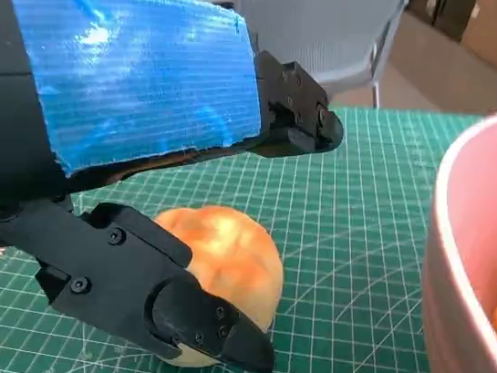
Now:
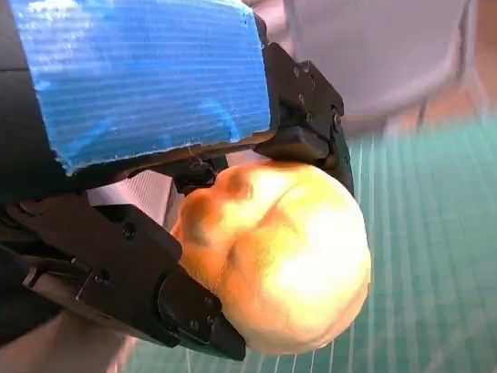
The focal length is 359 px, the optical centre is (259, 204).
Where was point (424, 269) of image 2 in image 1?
[325, 217]
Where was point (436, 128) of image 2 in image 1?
[355, 107]
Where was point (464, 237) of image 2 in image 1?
[360, 199]
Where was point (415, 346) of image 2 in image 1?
[308, 273]
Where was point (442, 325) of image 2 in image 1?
[332, 261]
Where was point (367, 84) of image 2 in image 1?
[294, 54]
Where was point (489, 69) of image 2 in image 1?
[390, 82]
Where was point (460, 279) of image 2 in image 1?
[351, 229]
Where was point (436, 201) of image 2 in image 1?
[344, 166]
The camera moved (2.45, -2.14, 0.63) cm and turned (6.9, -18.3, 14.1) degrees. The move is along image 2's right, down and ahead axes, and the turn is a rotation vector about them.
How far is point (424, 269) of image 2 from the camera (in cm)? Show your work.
In image 1: (325, 217)
Lens distortion: small
With the camera's turn undone = (325, 217) rotated by (-6.9, 18.3, -14.1) degrees = (463, 231)
Disparity in x = 463 - 424 = 39 px
Pixels from centre = 463 - 259 = 204 px
Depth = (focal length * move right - pixels from centre * move ahead) / disparity = (359 * 2.45 - 204 * 0.63) / 39 = (879.55 - 128.52) / 39 = 751.03 / 39 = 19.3 cm
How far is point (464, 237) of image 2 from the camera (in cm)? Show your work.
In image 1: (360, 199)
Lens distortion: small
With the camera's turn undone = (360, 199) rotated by (-6.9, 18.3, -14.1) degrees = (501, 201)
Disparity in x = 501 - 464 = 37 px
Pixels from centre = 501 - 259 = 242 px
Depth = (focal length * move right - pixels from centre * move ahead) / disparity = (359 * 2.45 - 242 * 0.63) / 37 = (879.55 - 152.46) / 37 = 727.09 / 37 = 19.7 cm
